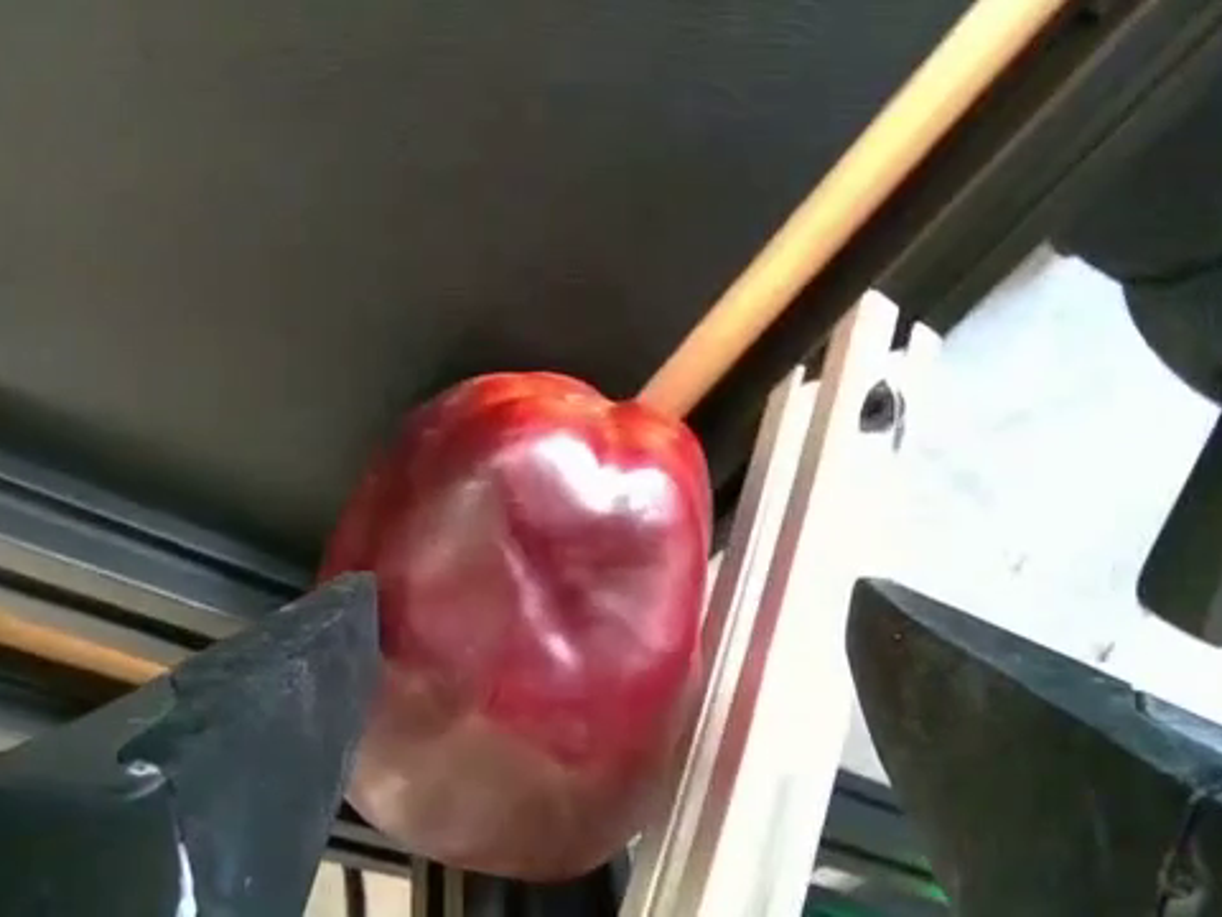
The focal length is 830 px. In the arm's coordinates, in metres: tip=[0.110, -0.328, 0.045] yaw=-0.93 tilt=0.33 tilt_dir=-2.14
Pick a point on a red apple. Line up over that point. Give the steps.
Red apple: at (523, 612)
Spot straight below the gripper: (556, 490)
Gap right in the picture ≈ -0.007 m
Gap up in the picture ≈ -0.013 m
Picture right, in the arm's axes = (cos(yaw), sin(yaw)) = (cos(-0.93), sin(-0.93)) = (0.598, -0.802)
Picture up, in the arm's axes = (-sin(yaw), cos(yaw)) = (0.802, 0.598)
Move = gap right × picture right + gap up × picture up = -0.007 × (0.598, -0.802) + (-0.013) × (0.802, 0.598) = (-0.015, -0.002) m
Goal = tip + move = (0.110, -0.328) + (-0.015, -0.002) = (0.095, -0.330) m
Distance to move = √((-0.015)² + (-0.002)²) = 0.015 m
Already lined up (within 0.02 m)? 0.015 < 0.02, so yes
